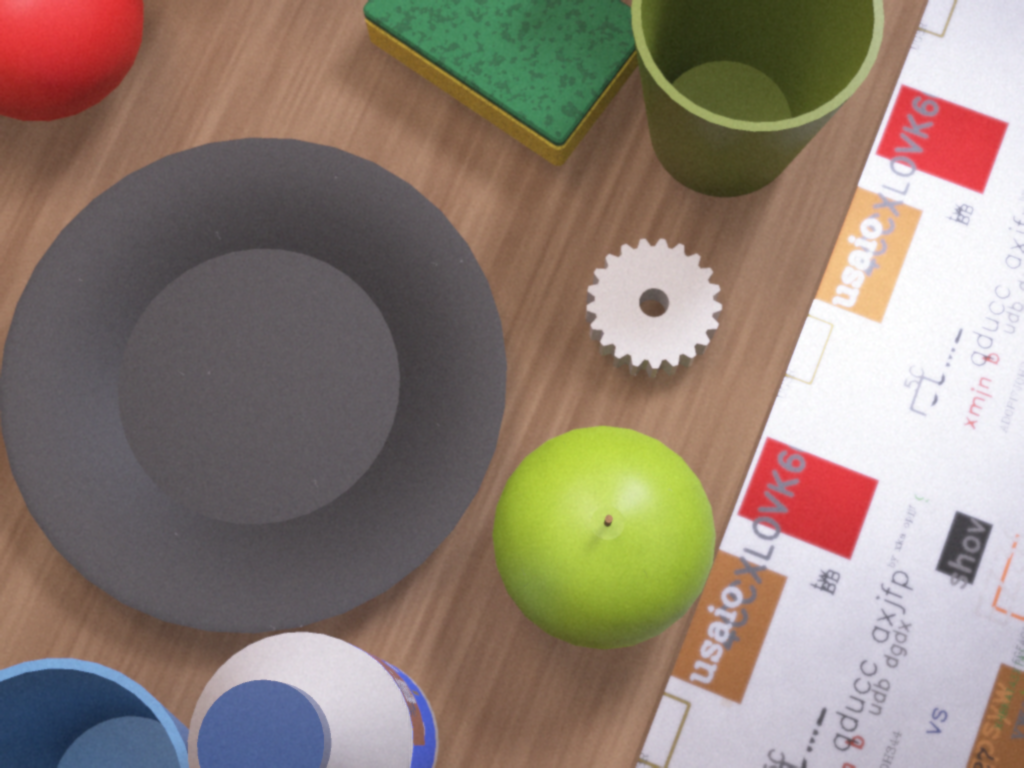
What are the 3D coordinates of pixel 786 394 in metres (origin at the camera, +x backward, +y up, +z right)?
(-1.339, -0.009, 0.237)

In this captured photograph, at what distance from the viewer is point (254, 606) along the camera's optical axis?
541mm

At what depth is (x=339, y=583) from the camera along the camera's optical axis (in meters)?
0.543

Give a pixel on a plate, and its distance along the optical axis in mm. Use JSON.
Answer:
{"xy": [253, 385], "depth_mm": 570}

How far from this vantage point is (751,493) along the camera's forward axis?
1320 mm

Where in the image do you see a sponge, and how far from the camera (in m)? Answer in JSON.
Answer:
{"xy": [516, 60], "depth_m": 0.572}

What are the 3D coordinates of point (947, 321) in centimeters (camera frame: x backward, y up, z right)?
(-135.1, 5.5, 38.0)

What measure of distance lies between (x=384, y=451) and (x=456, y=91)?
0.460 ft

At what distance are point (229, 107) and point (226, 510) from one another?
0.158 metres

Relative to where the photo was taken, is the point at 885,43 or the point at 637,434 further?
the point at 885,43

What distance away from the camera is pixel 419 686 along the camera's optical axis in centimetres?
54.8

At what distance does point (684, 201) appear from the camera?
587 millimetres

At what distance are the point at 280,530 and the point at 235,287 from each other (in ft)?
0.307

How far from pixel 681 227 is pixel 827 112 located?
0.338 feet

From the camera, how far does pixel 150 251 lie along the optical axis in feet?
1.891

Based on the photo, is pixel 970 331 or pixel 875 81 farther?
pixel 970 331

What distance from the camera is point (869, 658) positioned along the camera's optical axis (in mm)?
1287

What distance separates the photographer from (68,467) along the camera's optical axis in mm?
556

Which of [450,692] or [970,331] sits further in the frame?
[970,331]
